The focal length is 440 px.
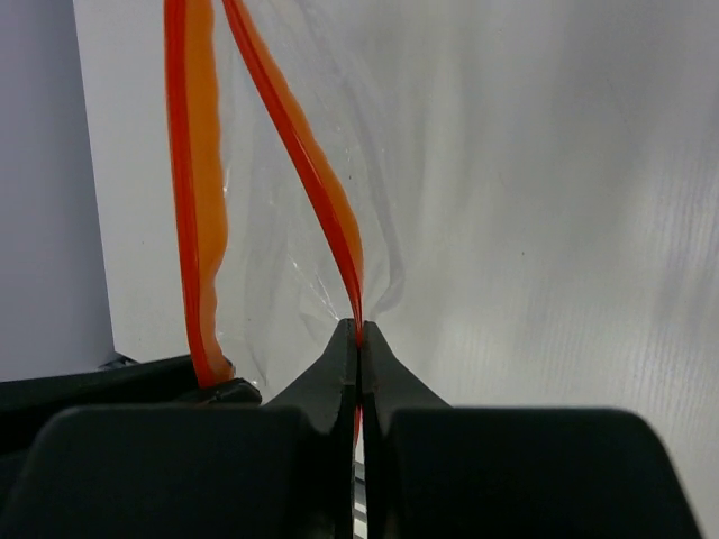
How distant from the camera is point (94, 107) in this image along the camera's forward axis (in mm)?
517

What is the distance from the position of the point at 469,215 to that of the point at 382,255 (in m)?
0.077

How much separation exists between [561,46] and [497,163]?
74 mm

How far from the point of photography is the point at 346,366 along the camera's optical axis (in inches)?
3.99

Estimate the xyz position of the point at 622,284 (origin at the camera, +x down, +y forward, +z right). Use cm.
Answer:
(0.6, 26.0, 15.4)

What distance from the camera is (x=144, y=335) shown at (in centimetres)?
56.3

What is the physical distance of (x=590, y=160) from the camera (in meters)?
0.256

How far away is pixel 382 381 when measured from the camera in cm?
9.2

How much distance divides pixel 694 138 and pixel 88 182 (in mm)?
654

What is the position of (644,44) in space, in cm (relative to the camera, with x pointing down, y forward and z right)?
(-12.2, 23.1, 14.9)

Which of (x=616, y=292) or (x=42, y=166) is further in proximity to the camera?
(x=42, y=166)

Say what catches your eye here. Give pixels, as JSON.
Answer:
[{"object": "red-orange zipper", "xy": [320, 191]}]

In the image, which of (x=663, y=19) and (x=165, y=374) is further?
(x=663, y=19)

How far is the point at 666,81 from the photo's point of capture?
0.229 m

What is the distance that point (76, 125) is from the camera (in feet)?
1.843

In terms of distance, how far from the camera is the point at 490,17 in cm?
26.8

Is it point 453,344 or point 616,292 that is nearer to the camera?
point 616,292

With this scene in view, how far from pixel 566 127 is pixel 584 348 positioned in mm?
138
